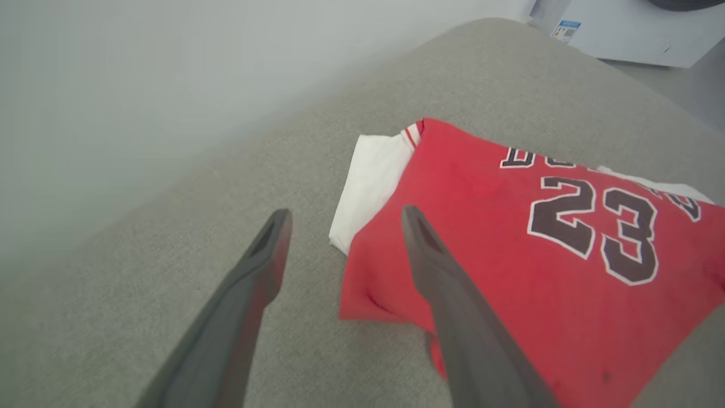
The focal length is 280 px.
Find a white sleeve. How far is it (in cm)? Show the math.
Position in the image: (383, 152)
Endpoints: (348, 173), (391, 194)
Apparent span = sqrt((391 - 348)^2 + (194 - 173)^2) = 48 px
Physical span ≈ 4.6 cm
Distance = focal length * physical span / apparent span = 280 * 4.6 / 48 = 26.8 cm
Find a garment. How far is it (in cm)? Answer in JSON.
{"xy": [587, 253], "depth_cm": 18.3}
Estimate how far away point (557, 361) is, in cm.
16.0
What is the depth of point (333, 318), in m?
0.204
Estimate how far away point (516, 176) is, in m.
0.243
